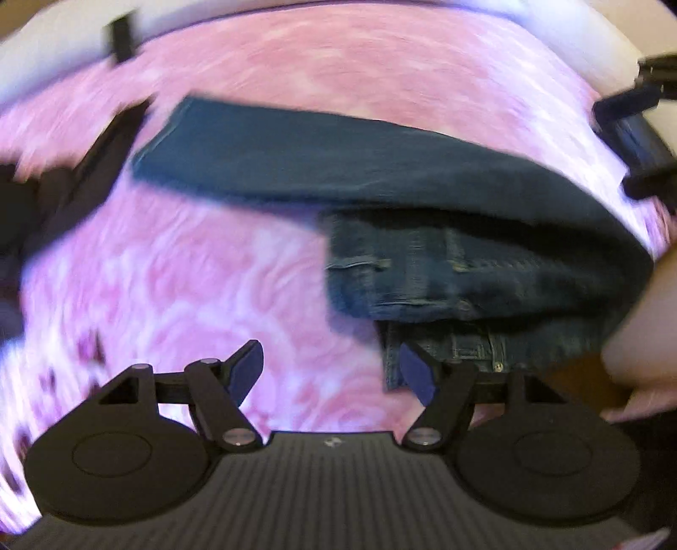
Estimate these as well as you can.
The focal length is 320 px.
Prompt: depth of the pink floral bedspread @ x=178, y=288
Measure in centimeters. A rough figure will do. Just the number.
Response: 30

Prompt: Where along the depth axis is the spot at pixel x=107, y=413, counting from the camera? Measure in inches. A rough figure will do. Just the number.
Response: 2

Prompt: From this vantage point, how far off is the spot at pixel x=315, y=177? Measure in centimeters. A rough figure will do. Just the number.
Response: 36

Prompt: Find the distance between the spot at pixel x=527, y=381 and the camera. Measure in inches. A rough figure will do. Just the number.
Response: 3

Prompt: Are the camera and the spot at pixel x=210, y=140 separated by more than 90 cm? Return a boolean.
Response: false

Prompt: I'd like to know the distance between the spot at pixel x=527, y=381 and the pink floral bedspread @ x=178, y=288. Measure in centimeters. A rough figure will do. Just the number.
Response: 32

